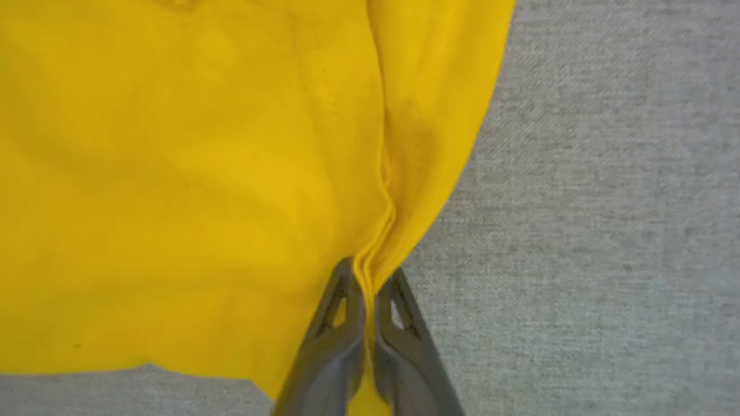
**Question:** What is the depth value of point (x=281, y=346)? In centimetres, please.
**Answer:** 11.3 cm

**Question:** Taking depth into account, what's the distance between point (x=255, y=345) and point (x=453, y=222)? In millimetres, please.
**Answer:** 61 mm

